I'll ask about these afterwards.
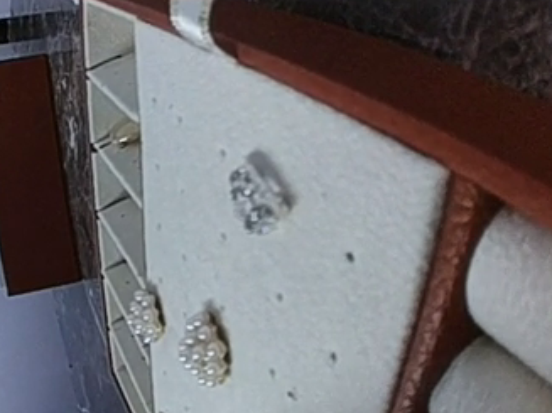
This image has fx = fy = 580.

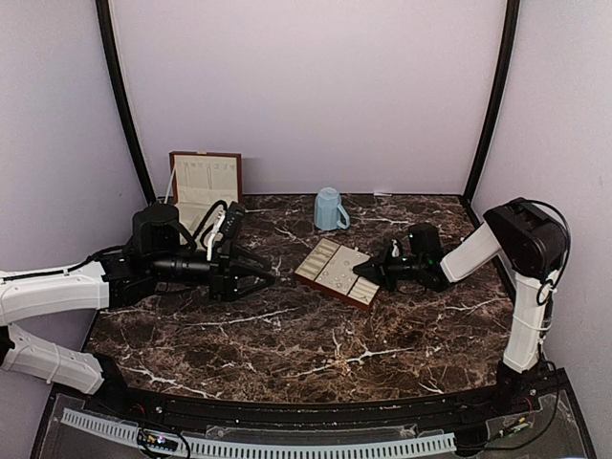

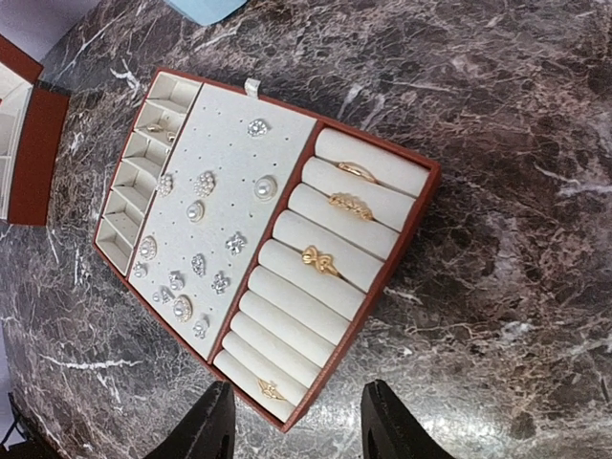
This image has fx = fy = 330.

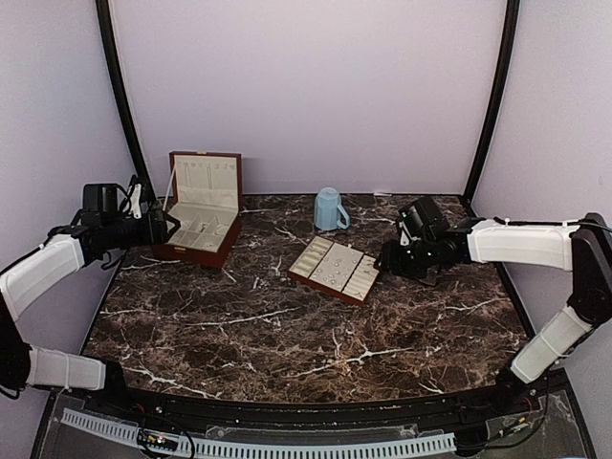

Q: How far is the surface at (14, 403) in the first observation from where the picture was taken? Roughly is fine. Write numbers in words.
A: seven hundred four millimetres
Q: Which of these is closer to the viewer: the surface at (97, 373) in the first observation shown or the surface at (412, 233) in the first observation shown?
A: the surface at (412, 233) in the first observation shown
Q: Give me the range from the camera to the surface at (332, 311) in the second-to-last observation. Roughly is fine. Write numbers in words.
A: one hundred forty-seven millimetres
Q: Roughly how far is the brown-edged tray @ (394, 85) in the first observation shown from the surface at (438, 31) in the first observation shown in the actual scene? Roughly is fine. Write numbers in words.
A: twenty-two millimetres
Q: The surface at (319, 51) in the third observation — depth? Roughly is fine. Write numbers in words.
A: one hundred eighty-two millimetres
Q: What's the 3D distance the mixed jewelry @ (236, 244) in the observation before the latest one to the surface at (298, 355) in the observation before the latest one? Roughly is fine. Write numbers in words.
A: sixty-five millimetres
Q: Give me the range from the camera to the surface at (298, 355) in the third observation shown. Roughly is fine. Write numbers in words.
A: one hundred fifty-five millimetres
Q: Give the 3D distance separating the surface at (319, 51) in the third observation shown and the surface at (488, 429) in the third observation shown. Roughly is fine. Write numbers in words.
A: two hundred thirty-five millimetres
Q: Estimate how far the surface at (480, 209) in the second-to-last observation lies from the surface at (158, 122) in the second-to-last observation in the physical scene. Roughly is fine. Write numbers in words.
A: two hundred thirty-three millimetres
